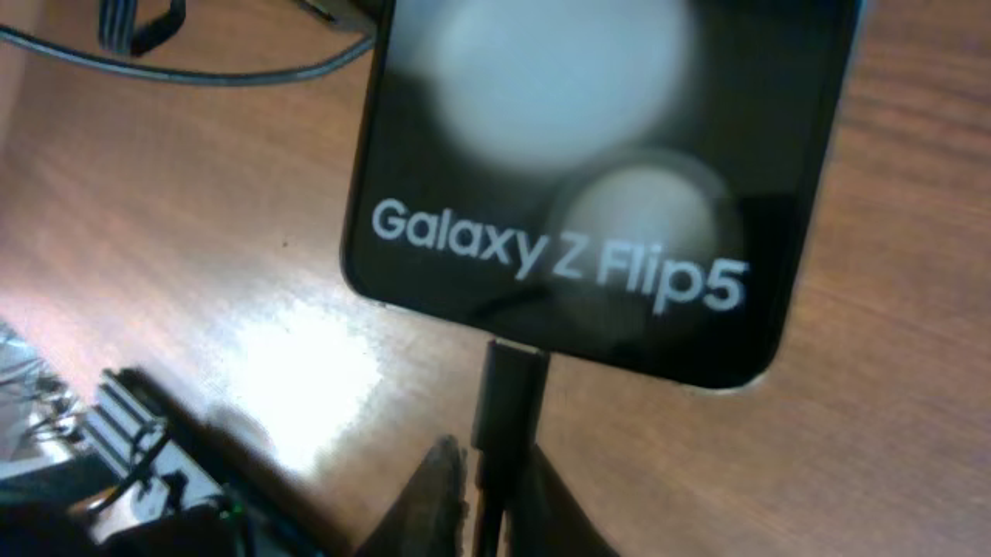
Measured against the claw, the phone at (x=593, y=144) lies right.
